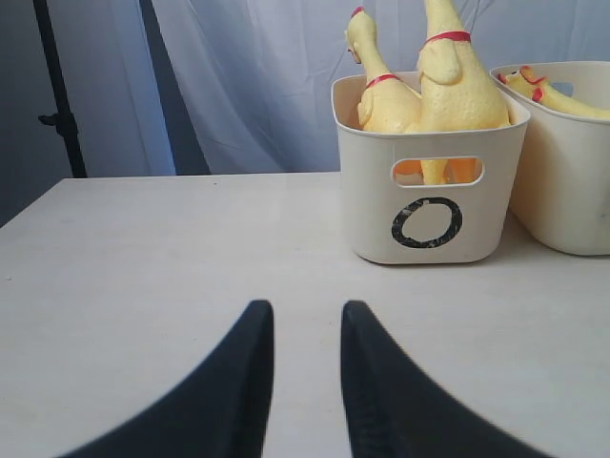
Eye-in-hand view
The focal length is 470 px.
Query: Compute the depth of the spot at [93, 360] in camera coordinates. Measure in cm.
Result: 38.6
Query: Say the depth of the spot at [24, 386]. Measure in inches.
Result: 14.4
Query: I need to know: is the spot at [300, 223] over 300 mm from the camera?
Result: Yes
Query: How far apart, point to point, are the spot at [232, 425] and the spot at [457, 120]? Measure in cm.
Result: 42.6
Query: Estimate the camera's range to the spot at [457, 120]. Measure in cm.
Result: 44.6
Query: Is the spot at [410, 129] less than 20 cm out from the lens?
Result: No
